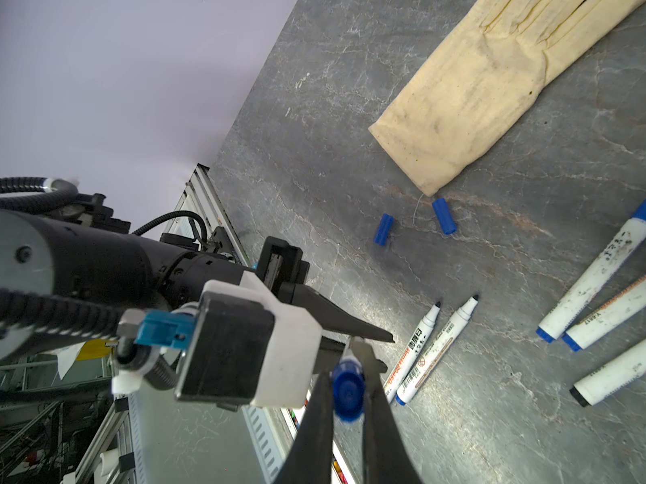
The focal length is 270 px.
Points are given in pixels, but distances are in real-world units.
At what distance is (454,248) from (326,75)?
0.339m

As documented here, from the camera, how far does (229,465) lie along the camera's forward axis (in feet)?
1.400

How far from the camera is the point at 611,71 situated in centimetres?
20.0

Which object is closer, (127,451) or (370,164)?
(370,164)

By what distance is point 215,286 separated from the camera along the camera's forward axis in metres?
0.116

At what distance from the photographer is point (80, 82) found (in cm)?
50.8

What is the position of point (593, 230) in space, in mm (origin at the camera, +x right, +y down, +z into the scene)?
(213, -8, 196)

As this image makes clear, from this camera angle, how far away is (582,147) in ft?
0.677

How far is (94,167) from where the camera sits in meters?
0.602

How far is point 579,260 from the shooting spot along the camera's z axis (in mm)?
199

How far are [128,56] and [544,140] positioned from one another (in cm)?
65.7

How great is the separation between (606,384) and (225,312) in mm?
248

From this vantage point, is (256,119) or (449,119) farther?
(256,119)

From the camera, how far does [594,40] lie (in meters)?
0.203

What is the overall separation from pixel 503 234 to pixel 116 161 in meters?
0.725

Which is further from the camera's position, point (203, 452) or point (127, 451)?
point (127, 451)

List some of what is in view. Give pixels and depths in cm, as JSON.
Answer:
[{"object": "glove", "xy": [477, 96], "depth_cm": 26.1}]

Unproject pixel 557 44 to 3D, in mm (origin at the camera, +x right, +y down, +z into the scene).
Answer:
(213, -168, 223)
